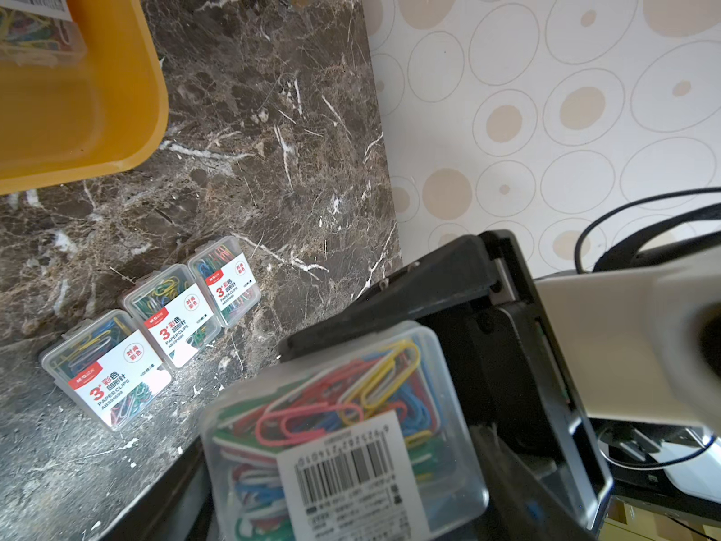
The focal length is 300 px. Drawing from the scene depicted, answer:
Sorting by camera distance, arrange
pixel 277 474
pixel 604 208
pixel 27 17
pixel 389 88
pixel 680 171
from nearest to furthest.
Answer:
pixel 277 474, pixel 27 17, pixel 680 171, pixel 604 208, pixel 389 88

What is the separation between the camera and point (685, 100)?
45.3 cm

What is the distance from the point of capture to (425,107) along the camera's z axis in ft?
1.980

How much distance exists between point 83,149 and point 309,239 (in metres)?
0.249

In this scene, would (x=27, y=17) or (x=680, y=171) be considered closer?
(x=27, y=17)

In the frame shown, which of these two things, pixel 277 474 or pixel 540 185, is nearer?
pixel 277 474

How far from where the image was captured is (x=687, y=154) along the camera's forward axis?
47.6 centimetres

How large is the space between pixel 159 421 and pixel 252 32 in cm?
37.1

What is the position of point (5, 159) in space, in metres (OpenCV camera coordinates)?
(-0.207, -0.060, 0.165)

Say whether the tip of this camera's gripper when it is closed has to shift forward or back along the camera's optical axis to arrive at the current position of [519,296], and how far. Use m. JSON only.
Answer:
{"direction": "forward", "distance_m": 0.031}

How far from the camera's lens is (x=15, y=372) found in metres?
0.175

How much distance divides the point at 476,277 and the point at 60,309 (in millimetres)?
257

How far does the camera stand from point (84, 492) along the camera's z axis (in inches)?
8.14

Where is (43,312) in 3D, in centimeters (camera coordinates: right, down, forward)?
(-20.6, 2.5, 18.5)

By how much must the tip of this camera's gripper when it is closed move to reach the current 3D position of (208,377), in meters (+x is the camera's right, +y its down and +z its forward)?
(-0.144, 0.047, 0.194)

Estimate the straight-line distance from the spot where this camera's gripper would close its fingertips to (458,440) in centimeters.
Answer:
3.5

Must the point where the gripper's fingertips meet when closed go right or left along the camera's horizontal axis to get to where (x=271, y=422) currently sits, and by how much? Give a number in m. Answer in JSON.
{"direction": "left", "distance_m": 0.018}

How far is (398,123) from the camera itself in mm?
639

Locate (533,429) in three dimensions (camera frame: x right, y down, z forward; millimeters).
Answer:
(61, 53, 111)

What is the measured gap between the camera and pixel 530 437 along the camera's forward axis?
11.2cm

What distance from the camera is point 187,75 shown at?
0.856 feet

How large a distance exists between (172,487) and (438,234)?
69.5cm

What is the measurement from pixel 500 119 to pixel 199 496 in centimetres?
64.6

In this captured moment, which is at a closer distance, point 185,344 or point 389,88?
point 185,344

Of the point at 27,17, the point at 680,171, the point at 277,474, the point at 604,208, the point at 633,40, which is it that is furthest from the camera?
the point at 604,208

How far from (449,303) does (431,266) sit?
1.4cm

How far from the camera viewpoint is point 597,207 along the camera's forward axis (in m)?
0.557
